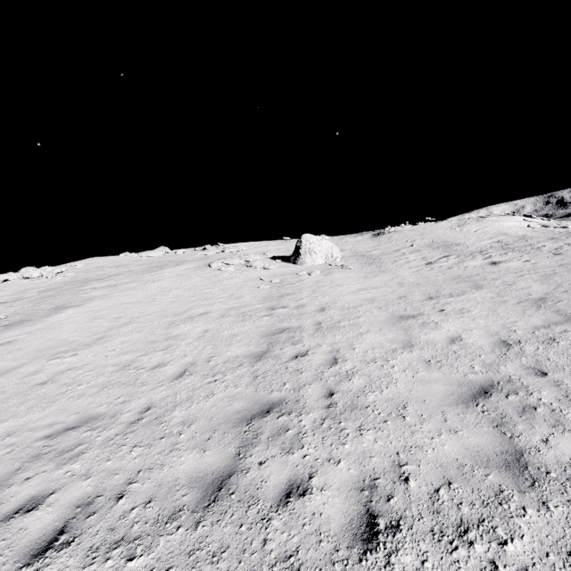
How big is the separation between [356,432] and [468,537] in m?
1.96

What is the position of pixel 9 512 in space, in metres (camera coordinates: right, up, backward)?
(-4.17, -3.43, -4.32)

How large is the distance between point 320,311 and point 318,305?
29.3 inches

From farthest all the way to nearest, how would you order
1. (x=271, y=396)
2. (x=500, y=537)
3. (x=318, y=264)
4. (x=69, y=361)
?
(x=318, y=264) > (x=69, y=361) > (x=271, y=396) > (x=500, y=537)

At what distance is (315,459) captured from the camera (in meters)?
4.40

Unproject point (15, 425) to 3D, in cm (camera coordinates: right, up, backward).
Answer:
(-615, -318, -651)

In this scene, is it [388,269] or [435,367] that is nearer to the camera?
[435,367]

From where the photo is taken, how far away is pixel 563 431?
4.17 meters

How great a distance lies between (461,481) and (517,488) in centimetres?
59

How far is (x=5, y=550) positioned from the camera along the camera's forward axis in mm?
3734

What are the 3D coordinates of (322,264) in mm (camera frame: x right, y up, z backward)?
(2576, 1458, -19859)

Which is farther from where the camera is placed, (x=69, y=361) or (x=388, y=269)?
(x=388, y=269)

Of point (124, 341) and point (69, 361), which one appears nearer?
point (69, 361)

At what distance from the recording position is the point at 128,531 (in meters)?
3.73

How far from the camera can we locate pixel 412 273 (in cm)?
1528

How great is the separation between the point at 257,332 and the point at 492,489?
24.3 feet

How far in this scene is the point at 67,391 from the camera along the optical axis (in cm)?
769

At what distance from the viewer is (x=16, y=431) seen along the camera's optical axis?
20.6ft

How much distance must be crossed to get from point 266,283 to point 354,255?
29.5 feet

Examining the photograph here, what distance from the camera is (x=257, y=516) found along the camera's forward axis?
3654mm

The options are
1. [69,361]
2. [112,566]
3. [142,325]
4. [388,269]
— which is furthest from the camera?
[388,269]

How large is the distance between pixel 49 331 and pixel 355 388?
13078mm

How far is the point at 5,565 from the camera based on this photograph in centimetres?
355
